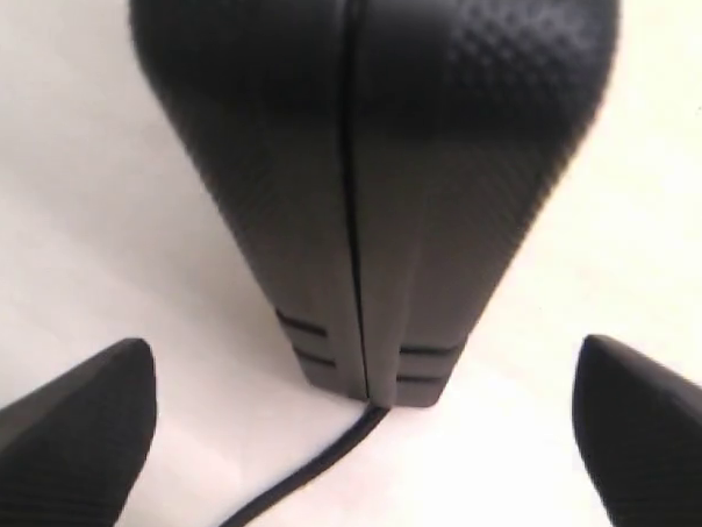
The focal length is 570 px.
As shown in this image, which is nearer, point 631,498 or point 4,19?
point 631,498

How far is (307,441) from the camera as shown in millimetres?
249

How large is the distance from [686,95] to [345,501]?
0.344m

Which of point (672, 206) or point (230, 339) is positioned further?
point (672, 206)

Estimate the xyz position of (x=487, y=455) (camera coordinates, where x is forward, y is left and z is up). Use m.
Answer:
(0.264, -0.062, -0.087)

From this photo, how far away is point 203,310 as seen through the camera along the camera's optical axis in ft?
0.853

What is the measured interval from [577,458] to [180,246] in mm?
210

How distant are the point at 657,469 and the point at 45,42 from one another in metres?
0.326

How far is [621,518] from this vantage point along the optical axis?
0.104m

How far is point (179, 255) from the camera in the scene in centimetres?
26.8

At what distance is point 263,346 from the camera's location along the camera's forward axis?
26.0 cm

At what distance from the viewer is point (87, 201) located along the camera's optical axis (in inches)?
10.56

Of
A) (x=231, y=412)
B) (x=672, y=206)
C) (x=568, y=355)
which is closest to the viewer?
(x=231, y=412)

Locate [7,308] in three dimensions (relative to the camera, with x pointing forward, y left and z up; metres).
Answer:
(0.243, 0.144, -0.019)

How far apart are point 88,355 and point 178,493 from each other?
68mm

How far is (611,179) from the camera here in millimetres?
345

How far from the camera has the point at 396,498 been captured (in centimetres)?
24.8

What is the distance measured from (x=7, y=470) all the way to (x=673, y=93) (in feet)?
1.412

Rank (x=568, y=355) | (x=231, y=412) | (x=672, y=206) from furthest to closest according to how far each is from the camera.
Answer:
(x=672, y=206)
(x=568, y=355)
(x=231, y=412)

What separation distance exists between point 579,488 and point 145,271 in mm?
220

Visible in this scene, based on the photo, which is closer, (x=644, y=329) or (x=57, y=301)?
(x=57, y=301)

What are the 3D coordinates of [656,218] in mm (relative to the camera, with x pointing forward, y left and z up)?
(340, -179, 27)

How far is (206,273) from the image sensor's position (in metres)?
0.267
